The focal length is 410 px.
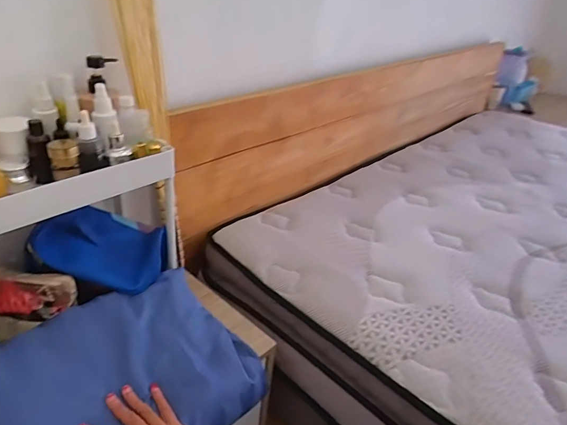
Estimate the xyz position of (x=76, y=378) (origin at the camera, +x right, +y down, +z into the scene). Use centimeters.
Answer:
(-27.4, 22.0, 51.3)

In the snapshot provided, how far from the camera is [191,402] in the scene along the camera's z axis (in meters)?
0.552

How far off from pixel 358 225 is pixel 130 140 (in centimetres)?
59.3

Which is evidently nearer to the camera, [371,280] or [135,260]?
[135,260]

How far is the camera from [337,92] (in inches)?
45.34

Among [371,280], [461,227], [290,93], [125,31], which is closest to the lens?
[125,31]

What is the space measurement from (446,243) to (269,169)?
0.447 metres

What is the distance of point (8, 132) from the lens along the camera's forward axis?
21.51 inches

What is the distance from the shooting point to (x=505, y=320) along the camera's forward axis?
31.88 inches

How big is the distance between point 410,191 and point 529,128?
89.3cm

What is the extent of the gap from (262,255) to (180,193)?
24.0 cm

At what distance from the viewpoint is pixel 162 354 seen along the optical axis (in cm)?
58.1

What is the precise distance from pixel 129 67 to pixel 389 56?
1.100 metres

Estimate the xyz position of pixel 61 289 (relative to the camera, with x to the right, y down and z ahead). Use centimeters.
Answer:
(-36.4, 12.7, 63.4)

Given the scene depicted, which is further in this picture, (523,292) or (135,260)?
(523,292)

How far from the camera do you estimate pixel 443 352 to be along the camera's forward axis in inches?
27.98

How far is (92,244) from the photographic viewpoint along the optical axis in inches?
25.33

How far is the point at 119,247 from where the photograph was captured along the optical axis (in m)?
0.666

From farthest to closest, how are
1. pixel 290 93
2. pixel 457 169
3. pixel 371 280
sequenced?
pixel 457 169 > pixel 290 93 > pixel 371 280

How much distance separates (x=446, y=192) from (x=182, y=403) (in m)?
0.909

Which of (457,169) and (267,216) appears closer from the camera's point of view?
(267,216)

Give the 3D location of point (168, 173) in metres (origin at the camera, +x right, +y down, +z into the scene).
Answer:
(-0.187, -0.064, 0.646)

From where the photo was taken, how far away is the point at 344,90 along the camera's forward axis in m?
1.160
